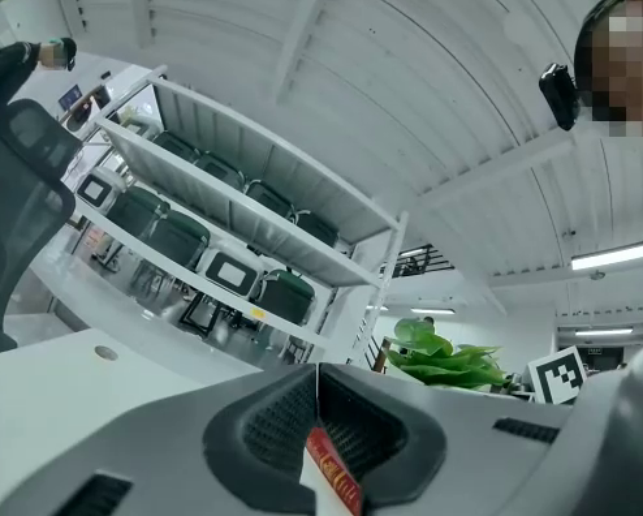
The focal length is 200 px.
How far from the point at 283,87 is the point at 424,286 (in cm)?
462.9

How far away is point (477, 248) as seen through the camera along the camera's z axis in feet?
8.172

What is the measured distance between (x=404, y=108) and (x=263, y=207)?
1590mm

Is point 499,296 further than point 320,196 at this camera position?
Yes

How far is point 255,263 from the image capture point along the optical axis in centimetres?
99.7

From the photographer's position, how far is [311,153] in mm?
2009

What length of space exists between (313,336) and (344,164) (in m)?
1.847

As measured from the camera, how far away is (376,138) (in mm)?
1842

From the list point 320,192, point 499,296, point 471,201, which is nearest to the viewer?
point 320,192

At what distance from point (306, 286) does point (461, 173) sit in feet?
6.446

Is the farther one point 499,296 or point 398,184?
point 499,296

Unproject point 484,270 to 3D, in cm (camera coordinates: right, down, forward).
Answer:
(277.1, 18.7, 280.2)

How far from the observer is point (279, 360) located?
3.435 metres

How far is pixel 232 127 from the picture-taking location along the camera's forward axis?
3.374 ft

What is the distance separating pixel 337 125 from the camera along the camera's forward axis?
6.137 ft

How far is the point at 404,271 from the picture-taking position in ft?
17.221

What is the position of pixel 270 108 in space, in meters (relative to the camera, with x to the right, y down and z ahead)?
(-0.525, -1.564, 1.751)

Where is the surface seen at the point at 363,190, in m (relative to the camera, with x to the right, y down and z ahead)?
(0.479, -0.763, 2.158)

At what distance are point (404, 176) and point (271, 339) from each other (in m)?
3.959

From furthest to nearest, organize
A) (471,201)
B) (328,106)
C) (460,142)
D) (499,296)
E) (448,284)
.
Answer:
(448,284), (499,296), (471,201), (328,106), (460,142)

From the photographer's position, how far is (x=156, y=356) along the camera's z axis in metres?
0.668

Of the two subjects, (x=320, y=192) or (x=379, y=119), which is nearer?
(x=320, y=192)

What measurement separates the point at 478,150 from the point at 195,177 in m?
2.231
